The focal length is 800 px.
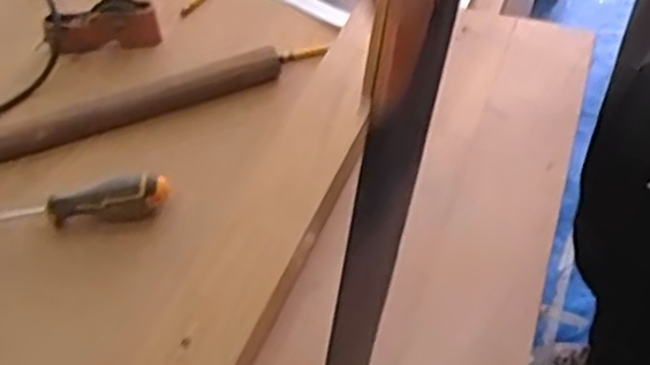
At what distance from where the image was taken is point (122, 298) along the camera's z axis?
1.929 ft

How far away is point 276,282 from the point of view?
1.837 feet

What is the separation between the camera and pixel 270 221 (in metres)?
0.598

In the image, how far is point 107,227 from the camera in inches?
25.69

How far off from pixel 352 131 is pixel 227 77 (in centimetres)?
16.6

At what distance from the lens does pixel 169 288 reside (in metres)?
0.582

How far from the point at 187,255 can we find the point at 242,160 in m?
0.101

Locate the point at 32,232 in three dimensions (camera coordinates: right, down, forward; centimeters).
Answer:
(-23.5, 3.8, 65.2)

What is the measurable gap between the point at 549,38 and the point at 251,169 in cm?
30.9

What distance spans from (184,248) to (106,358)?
10.0 centimetres

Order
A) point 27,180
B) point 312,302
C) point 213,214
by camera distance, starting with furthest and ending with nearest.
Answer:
point 27,180 > point 213,214 > point 312,302

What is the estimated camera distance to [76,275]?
2.029 feet

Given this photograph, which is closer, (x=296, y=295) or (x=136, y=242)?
(x=296, y=295)

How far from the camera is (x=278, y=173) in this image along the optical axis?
25.14 inches

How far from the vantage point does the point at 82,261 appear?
62.9 centimetres

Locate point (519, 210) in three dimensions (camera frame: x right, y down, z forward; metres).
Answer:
(0.150, 0.020, 0.620)

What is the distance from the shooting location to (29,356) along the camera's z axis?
1.856ft

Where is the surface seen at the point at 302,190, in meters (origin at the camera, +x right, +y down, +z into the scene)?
(-0.017, 0.005, 0.614)

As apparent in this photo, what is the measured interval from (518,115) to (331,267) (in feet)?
0.742

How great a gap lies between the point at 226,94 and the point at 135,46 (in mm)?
128

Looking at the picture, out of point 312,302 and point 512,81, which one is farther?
point 512,81

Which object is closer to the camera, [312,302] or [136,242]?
[312,302]

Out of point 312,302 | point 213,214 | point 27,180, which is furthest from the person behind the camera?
point 27,180
